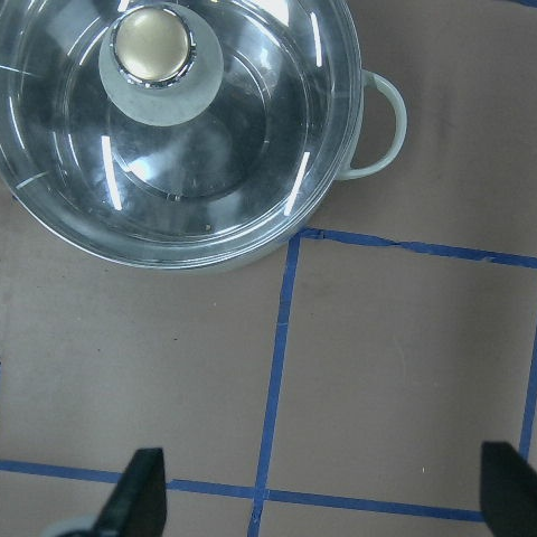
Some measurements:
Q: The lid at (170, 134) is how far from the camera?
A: about 416 millimeters
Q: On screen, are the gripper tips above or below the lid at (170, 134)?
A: below
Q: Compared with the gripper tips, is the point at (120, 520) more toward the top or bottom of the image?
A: bottom
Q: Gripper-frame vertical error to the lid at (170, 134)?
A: up 135 millimeters
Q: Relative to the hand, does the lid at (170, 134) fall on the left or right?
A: left
